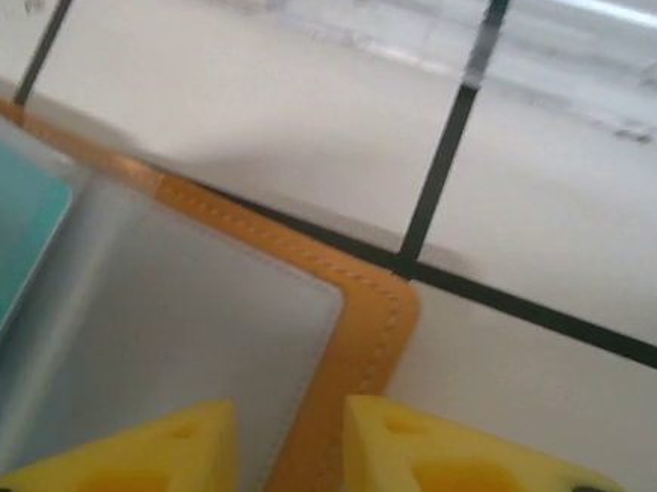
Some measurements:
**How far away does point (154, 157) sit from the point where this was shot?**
Approximately 13.0 cm.

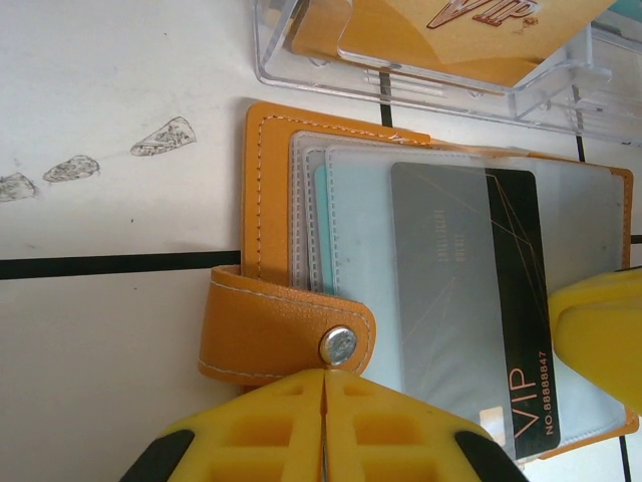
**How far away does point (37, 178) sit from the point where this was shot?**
Approximately 8.2 cm.

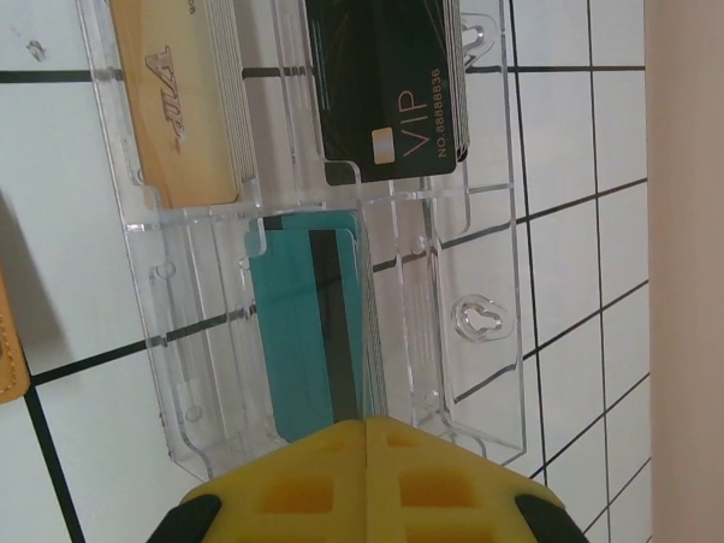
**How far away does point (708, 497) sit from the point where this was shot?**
Approximately 50.1 cm.

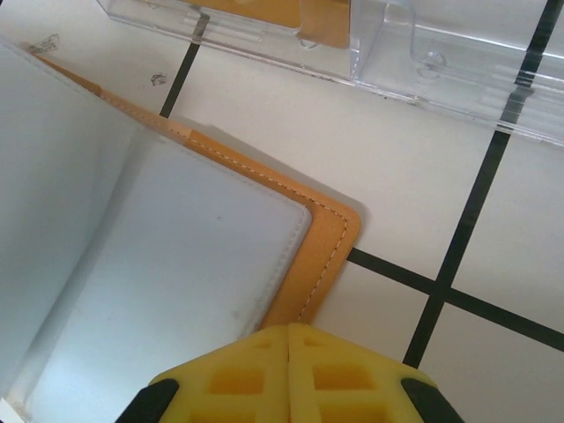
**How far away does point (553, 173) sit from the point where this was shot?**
Approximately 8.6 cm.

